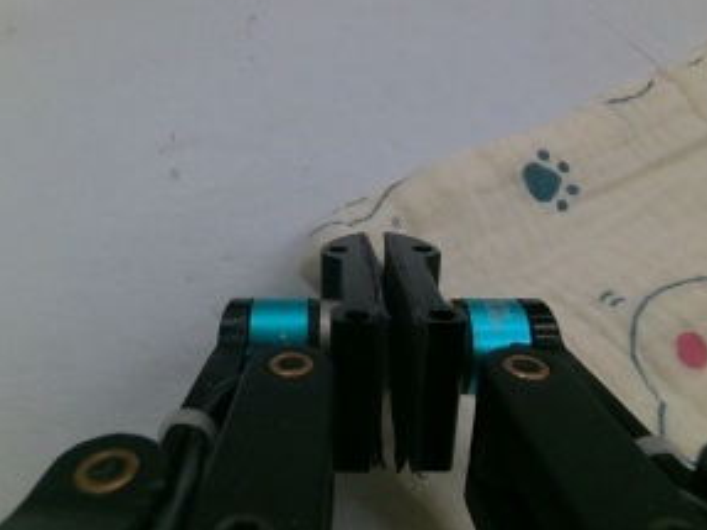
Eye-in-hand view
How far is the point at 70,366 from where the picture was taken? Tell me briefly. Approximately 108 millimeters.
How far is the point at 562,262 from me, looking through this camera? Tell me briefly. About 128 millimeters from the camera.
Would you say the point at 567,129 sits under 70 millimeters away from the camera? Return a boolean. false
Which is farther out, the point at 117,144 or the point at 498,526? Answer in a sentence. The point at 117,144 sits farther back.
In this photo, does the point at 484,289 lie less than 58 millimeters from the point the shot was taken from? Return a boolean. false
